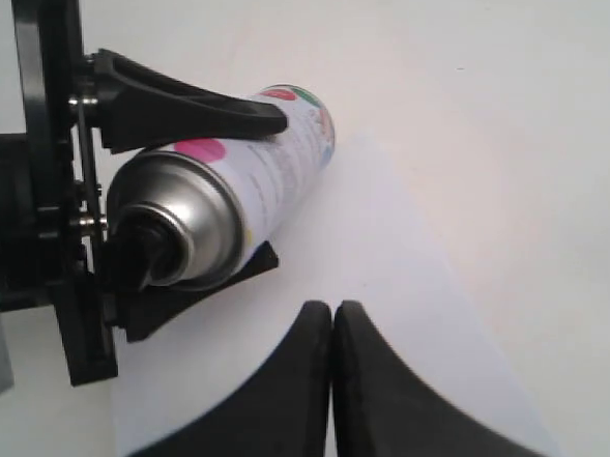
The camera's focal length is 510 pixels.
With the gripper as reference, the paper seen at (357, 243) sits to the right.
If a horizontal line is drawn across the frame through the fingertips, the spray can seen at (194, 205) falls above it.
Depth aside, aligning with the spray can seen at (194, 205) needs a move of 5.1 cm to the left and 1.0 cm up.
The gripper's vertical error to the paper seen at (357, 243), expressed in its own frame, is 5.9 cm down.
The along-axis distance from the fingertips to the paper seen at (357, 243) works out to 21.3 cm.
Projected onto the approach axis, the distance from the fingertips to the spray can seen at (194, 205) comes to 8.7 cm.
